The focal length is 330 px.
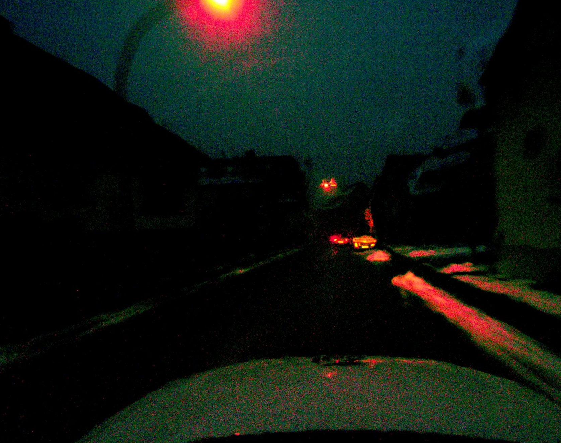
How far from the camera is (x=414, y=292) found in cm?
745

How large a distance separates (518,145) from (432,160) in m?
22.6

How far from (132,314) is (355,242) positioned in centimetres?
1940

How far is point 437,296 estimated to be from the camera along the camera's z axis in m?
6.32

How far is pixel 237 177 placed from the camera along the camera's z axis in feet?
122

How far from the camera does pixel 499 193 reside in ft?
26.8

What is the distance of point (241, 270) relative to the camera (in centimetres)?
1281

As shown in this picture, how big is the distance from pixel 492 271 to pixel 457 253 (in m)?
7.48

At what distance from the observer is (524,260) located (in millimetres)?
7365

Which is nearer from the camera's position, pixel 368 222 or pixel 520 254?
pixel 520 254

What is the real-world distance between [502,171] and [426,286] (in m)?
3.77

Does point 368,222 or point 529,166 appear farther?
point 368,222

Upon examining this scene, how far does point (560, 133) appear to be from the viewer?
6.24 m

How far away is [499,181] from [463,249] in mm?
8869

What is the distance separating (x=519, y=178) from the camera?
742cm

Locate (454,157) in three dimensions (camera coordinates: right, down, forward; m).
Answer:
(13.89, -5.06, 24.47)

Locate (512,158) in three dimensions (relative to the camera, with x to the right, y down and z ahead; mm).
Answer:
(5938, -1602, 7628)

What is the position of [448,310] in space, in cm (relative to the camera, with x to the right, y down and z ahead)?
(299, 157, 539)

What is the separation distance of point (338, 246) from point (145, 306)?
2730 centimetres

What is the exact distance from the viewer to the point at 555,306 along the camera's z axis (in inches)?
186
